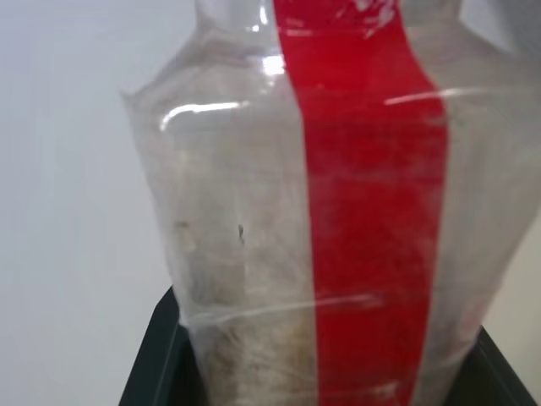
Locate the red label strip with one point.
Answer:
(363, 187)

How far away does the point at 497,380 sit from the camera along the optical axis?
6.1cm

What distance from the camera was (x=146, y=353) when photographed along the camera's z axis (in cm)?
6.2

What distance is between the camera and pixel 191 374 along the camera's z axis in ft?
0.214

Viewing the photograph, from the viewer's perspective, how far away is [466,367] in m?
0.068
